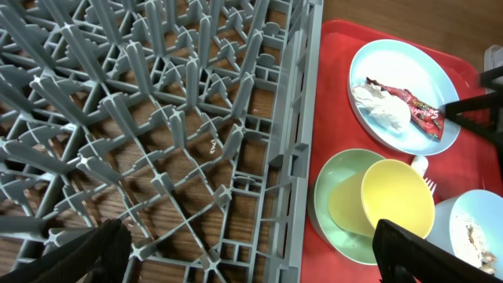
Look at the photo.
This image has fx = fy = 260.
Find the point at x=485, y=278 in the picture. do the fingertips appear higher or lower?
higher

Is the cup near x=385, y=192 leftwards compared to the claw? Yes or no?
no

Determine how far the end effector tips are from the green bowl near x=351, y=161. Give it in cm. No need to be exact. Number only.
24

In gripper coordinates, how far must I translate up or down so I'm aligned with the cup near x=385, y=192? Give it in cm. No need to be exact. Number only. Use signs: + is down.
10

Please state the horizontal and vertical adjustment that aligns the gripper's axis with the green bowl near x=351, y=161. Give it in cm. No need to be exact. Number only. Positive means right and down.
(12, 8)

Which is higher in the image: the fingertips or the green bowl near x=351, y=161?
the green bowl near x=351, y=161

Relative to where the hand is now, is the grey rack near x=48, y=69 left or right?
left

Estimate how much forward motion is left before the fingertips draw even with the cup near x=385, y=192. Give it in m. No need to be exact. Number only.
0.15

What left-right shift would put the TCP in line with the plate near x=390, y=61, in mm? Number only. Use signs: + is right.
215

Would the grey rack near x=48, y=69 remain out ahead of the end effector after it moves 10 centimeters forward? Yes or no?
yes

